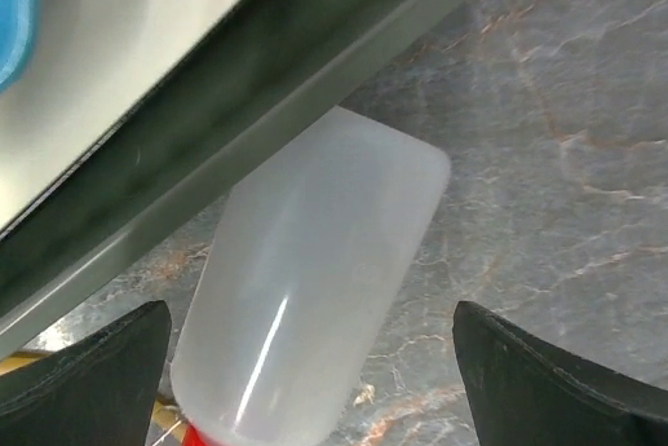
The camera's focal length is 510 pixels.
Tell me the sideways distance I'd have to cover to line up with the bottle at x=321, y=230. Answer: 0.3 centimetres right.
How far does the arm still need to advance before the fingertips are even with the bottle? Answer: About 0.9 centimetres.
